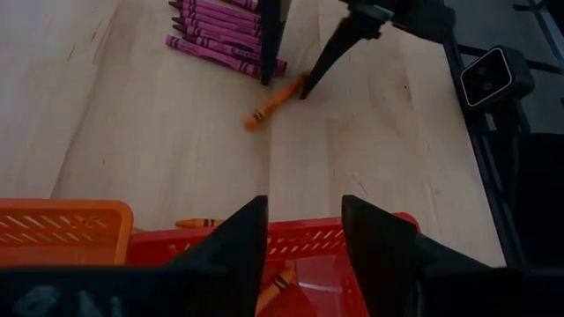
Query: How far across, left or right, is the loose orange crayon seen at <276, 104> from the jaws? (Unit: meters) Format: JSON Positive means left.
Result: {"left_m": 0.017}
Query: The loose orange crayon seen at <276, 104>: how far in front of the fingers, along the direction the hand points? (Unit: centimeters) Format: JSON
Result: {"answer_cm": 14.5}
